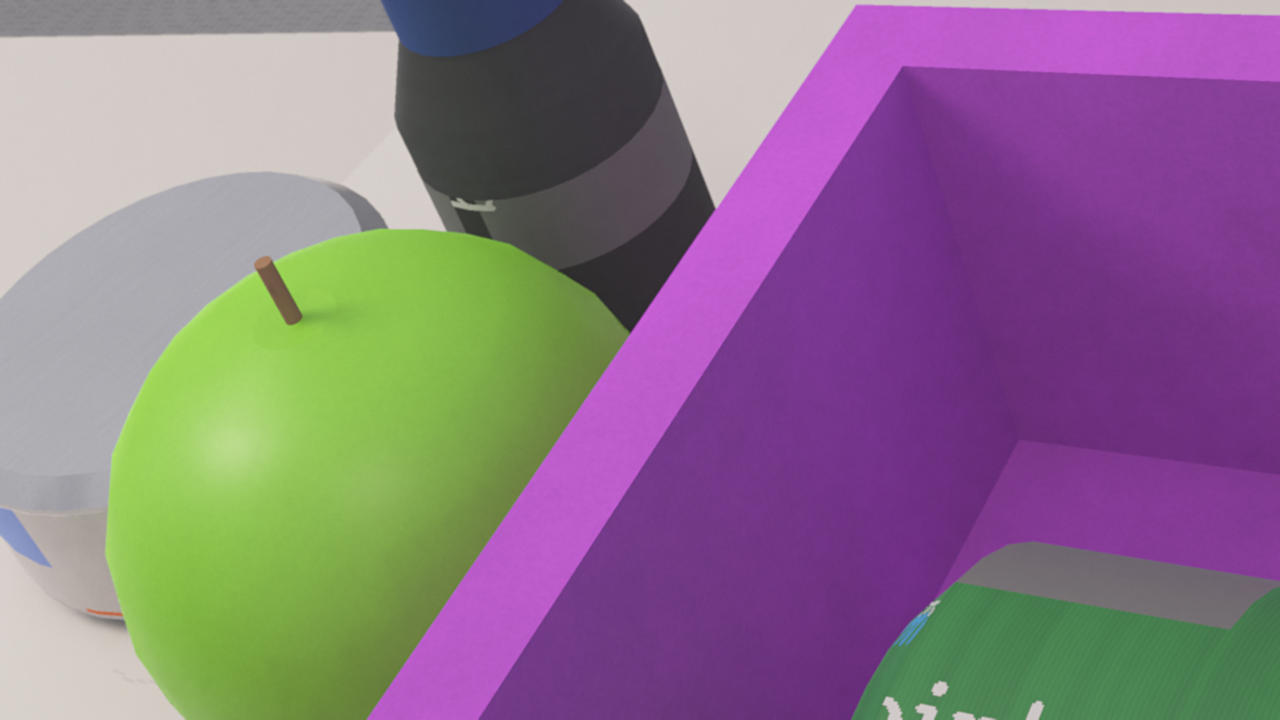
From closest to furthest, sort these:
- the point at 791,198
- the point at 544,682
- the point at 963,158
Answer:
the point at 544,682
the point at 791,198
the point at 963,158

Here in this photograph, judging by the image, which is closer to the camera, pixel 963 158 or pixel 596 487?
pixel 596 487

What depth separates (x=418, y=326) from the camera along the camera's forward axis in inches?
12.27

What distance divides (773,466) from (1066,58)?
66 millimetres

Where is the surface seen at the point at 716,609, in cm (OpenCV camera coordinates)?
(0.9, 3.1, 29.4)

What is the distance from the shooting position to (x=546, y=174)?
1.194 feet

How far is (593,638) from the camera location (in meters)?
0.272

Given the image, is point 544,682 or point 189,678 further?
point 189,678

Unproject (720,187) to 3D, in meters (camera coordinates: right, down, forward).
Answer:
(0.015, -0.032, 0.443)

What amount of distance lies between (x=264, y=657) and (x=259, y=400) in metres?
0.033

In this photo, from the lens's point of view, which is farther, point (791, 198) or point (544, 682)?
point (791, 198)

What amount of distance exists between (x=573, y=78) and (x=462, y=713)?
0.432 feet

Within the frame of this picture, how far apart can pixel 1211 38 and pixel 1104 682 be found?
0.347 feet

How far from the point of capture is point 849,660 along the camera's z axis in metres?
0.325

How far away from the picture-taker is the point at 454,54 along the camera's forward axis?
35.8cm

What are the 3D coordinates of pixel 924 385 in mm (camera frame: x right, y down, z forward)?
(40, 4, 335)

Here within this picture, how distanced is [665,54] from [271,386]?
0.633 feet

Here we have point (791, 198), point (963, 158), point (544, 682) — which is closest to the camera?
point (544, 682)

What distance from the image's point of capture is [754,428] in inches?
11.69

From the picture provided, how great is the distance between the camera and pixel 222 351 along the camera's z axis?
31.9 cm

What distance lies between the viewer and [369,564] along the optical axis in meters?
0.300

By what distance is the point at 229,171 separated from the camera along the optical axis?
1.675 ft

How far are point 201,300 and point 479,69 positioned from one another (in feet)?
0.258
